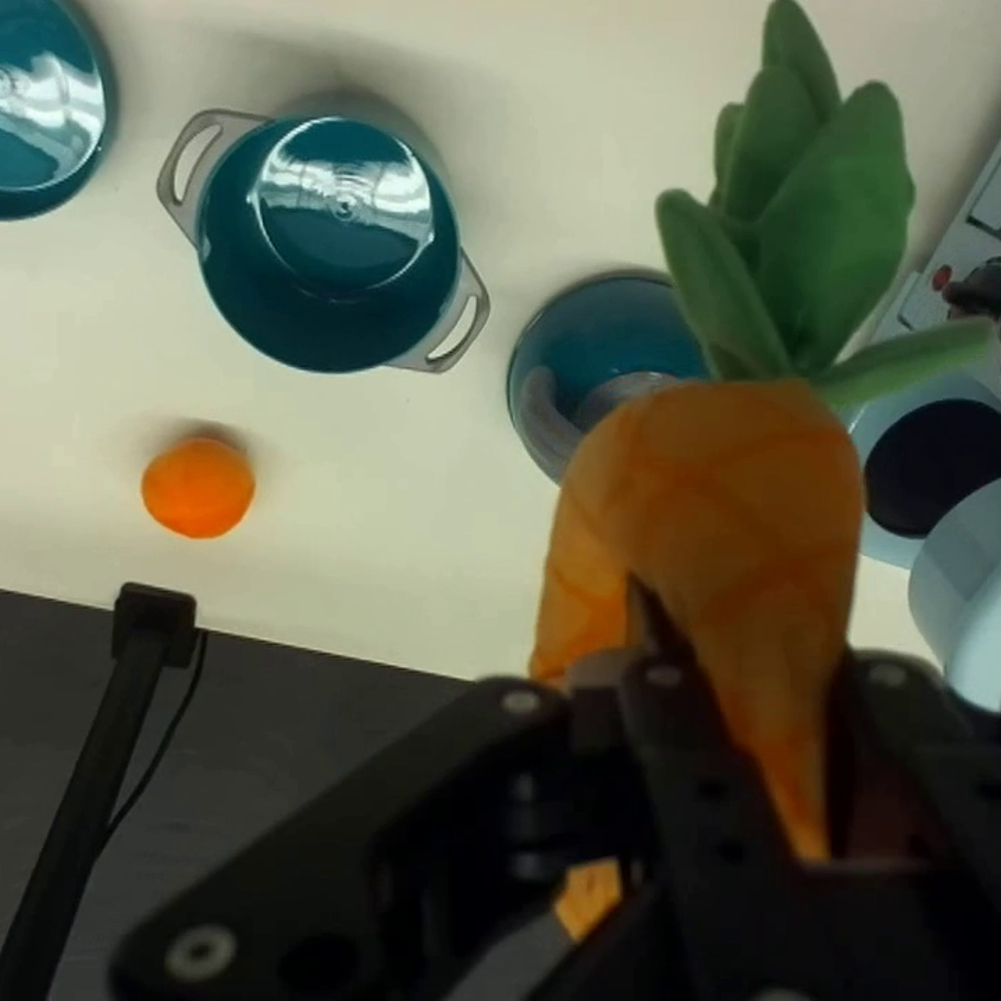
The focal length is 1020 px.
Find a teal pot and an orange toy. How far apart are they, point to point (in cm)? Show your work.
Teal pot: pixel (313, 213), depth ~ 50.4 cm
Orange toy: pixel (195, 477), depth ~ 54.5 cm
Offset across the image ~ 14.8 cm
Depth offset = 54.5 - 50.4 = 4.1 cm
Distance = sqrt(offset across the image**2 + depth offset**2) = sqrt(14.8**2 + 4.1**2) = 15.4 cm
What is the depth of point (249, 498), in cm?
56.2
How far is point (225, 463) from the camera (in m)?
0.552
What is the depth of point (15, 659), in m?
1.284
